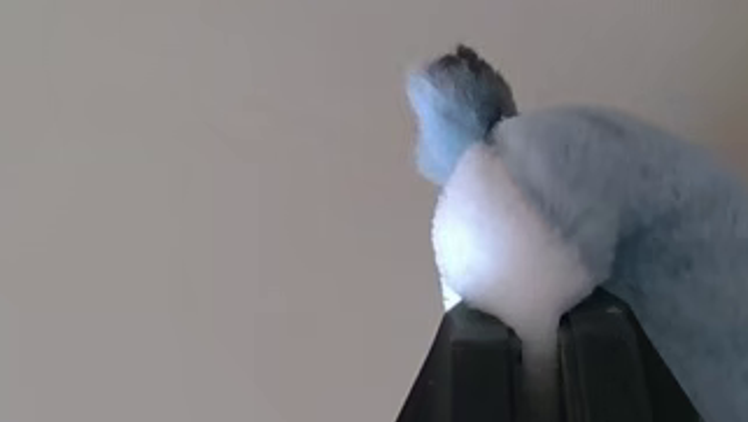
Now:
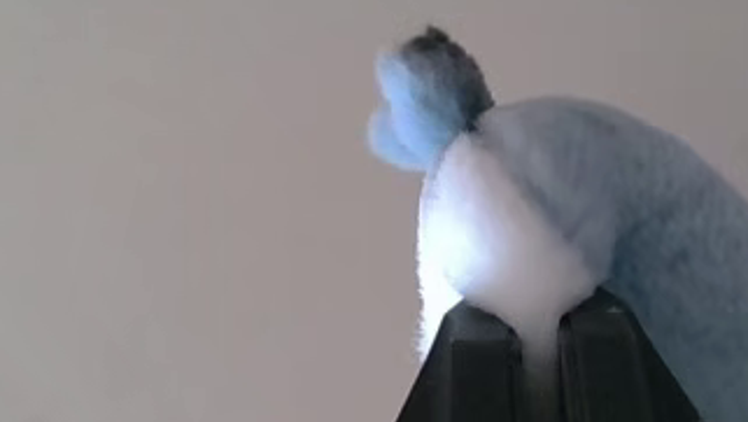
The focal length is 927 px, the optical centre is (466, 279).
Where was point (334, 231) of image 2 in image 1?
[88, 181]
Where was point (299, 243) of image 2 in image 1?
[50, 194]
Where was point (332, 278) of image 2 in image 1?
[81, 231]
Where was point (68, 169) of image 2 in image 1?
out of view
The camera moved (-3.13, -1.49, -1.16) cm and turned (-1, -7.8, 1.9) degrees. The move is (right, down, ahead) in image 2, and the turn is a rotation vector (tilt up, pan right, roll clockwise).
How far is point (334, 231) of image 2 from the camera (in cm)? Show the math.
Same point in image 1: (88, 181)
Lens distortion: small
With the camera's turn undone = (88, 181) rotated by (1, 7.8, -1.9) degrees = (225, 179)
Parallax in x = 225 − 334 = -109 px
Pixels from centre = 225 − 466 = -241 px
Depth = (focal length × move right − pixels from centre × move ahead) ÷ parallax = (927 × (-3.13) − (-241) × (-1.16)) ÷ (-109) = (-2901.51 − 279.56) ÷ (-109) = -3181.07 ÷ (-109) = 29.2 cm
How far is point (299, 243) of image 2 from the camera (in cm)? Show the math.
Same point in image 1: (50, 194)
Lens distortion: small
With the camera's turn undone = (50, 194) rotated by (1, 7.8, -1.9) degrees = (191, 193)
Parallax in x = 191 − 299 = -108 px
Pixels from centre = 191 − 466 = -275 px
Depth = (focal length × move right − pixels from centre × move ahead) ÷ parallax = (927 × (-3.13) − (-275) × (-1.16)) ÷ (-108) = (-2901.51 − 319) ÷ (-108) = -3220.51 ÷ (-108) = 29.8 cm
